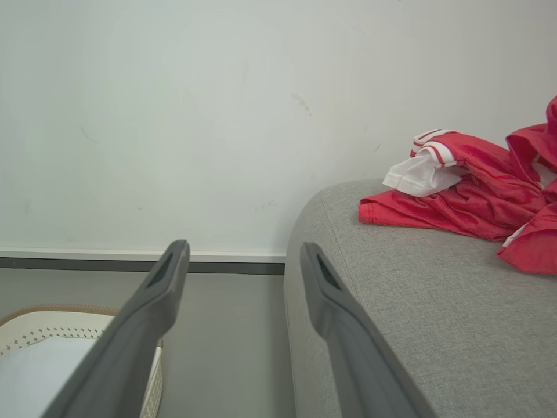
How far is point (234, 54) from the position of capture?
50.3cm

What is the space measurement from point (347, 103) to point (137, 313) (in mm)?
563

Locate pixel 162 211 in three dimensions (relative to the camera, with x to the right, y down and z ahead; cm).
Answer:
(-27.7, 0.5, 64.8)

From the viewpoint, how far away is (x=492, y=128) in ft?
1.98

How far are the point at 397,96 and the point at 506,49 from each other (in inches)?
7.63

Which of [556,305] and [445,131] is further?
[445,131]

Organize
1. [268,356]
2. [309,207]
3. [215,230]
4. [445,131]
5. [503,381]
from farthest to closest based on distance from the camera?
1. [215,230]
2. [268,356]
3. [309,207]
4. [445,131]
5. [503,381]

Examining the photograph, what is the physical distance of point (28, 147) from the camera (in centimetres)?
54.5

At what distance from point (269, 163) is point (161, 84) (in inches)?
10.07

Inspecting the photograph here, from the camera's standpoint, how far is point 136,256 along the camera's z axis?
0.70m

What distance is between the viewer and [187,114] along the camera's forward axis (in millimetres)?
545

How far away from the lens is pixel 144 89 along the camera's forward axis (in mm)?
516

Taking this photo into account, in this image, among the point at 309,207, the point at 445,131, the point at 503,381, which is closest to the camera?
the point at 503,381

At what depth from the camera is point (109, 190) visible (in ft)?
2.00

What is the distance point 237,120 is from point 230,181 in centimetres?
13.1

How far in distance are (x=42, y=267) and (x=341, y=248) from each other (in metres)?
0.82

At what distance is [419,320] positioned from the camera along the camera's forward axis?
0.794ft

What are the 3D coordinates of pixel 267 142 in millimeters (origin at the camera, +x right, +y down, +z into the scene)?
(-25, -135, 586)

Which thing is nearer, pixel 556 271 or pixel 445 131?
pixel 556 271

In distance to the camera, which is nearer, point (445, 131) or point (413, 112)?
point (445, 131)

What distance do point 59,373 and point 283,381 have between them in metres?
0.40

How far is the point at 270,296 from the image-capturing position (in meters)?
0.70

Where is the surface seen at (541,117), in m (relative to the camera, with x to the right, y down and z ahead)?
(0.519, -0.181, 0.598)
